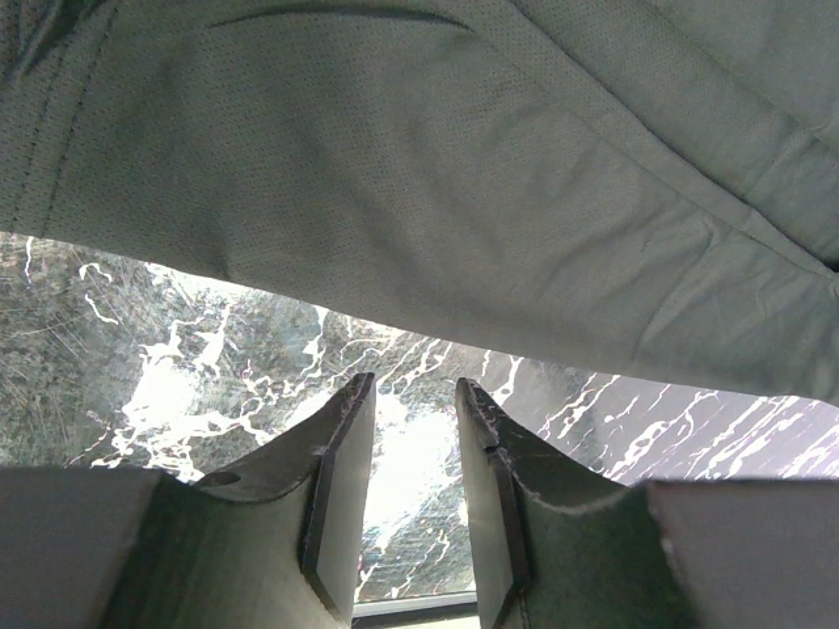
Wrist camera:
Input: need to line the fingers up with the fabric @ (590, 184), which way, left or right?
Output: Right
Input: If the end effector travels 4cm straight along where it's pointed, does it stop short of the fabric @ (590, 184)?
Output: Yes
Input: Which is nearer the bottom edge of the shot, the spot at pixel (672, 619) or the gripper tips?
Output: The spot at pixel (672, 619)
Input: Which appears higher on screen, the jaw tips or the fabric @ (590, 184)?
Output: The fabric @ (590, 184)
